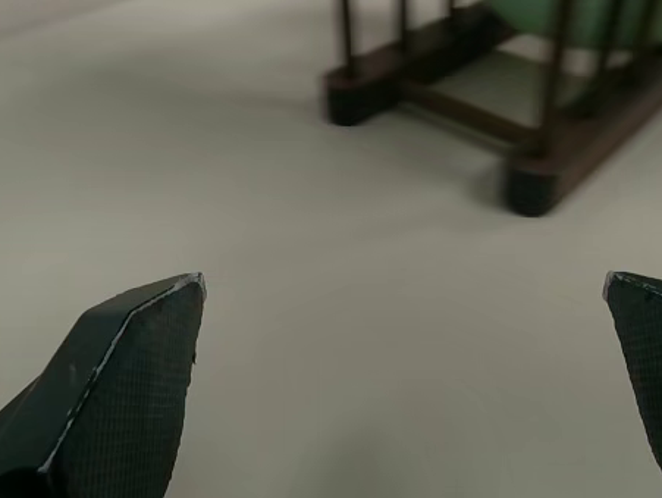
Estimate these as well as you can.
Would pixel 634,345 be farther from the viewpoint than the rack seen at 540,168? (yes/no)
no

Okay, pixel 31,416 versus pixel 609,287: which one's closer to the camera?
The closer one is pixel 31,416.

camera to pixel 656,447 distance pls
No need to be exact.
Depth: 0.09 m.

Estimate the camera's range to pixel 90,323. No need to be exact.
0.07 m, roughly.

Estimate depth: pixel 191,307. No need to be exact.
It's roughly 0.10 m from the lens.

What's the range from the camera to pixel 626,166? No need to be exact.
Maybe 0.25 m.

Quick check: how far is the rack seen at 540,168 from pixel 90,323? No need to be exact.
About 0.18 m apart.

